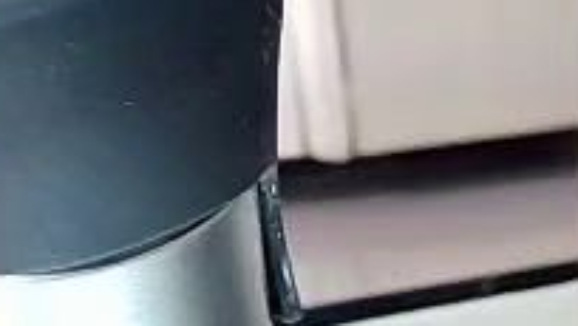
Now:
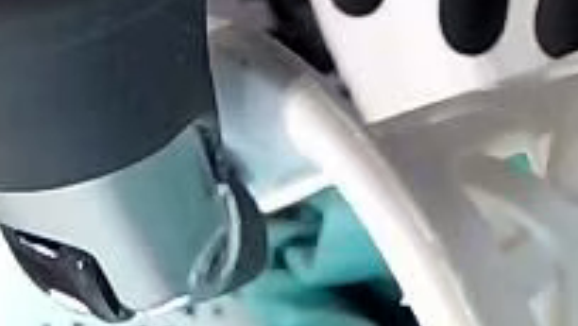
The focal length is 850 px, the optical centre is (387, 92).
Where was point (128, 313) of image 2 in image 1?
on the gripper
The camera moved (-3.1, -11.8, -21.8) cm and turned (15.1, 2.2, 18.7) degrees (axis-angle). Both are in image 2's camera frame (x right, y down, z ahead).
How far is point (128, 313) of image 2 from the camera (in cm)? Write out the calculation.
In image 1: it moves with the camera, so can't triangulate
Depth ≈ 9.4 cm
